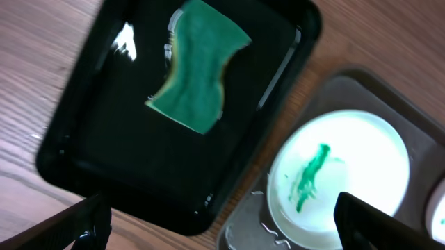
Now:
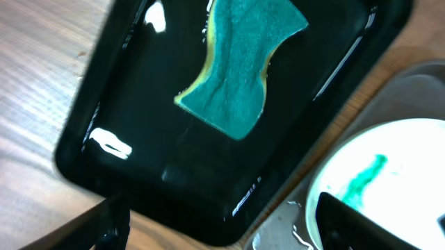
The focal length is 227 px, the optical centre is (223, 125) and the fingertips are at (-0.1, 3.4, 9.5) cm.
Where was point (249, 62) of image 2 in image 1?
[206, 69]
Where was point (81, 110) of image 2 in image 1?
[60, 117]
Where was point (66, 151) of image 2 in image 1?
[45, 155]
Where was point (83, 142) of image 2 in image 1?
[61, 146]
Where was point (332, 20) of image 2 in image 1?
[270, 36]
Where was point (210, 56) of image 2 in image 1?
[175, 66]
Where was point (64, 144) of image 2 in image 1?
[43, 151]
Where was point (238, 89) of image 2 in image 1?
[199, 91]
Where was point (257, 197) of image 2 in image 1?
[223, 189]
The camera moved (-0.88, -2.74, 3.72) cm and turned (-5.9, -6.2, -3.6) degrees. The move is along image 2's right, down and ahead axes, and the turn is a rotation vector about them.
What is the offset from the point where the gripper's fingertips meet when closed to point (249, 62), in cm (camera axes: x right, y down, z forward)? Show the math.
In image 1: (206, 69)
Lens distortion: small
Without the rotation = (206, 69) rotated by (5.9, 6.2, 3.6) degrees = (235, 43)
Disparity in y = 43 - 62 = -19 px
Pixels from centre = 43 - 125 = -82 px
Depth = (focal length * move down - pixels from centre * move ahead) / disparity = (227 * (-2.74) - (-82) * 3.72) / (-19) = (-621.98 - (-305.04)) / (-19) = -316.94 / (-19) = 16.7 cm
Right of the camera = (x - centre x) * depth / focal length = (249 - 223) * 16.7 / 227 = 1.9 cm
Down from the camera = (y - centre y) * depth / focal length = (62 - 125) * 16.7 / 227 = -4.6 cm
Offset = (right, down, depth) - fingertips = (1.9, -4.6, 16.7) - (-0.1, 3.4, 9.5) = (2.0, -8.0, 7.2) cm
Would closing now pinch that exact spot? no
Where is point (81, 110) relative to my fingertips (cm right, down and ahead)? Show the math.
In image 1: (60, 117)
Lens distortion: small
Without the rotation = (60, 117) rotated by (5.9, 6.2, 3.6) degrees = (95, 86)
Disparity in y = 86 - 110 = -24 px
Pixels from centre = 86 - 125 = -39 px
Depth = (focal length * move down - pixels from centre * move ahead) / disparity = (227 * (-2.74) - (-39) * 3.72) / (-24) = (-621.98 - (-145.08)) / (-24) = -476.9 / (-24) = 19.9 cm
Right of the camera ≈ -12.6 cm
Down from the camera ≈ -1.4 cm
Offset = (right, down, depth) - fingertips = (-12.6, -1.4, 19.9) - (-0.1, 3.4, 9.5) = (-12.5, -4.8, 10.4) cm
Would closing now pinch that exact spot? no
